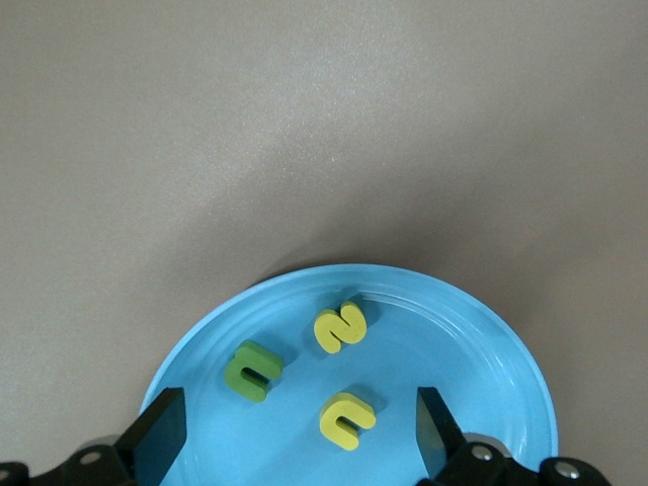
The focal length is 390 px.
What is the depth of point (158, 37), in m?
0.173
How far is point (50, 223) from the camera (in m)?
0.184
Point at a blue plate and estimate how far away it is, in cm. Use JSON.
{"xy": [432, 336], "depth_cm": 19.1}
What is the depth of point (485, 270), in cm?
19.5
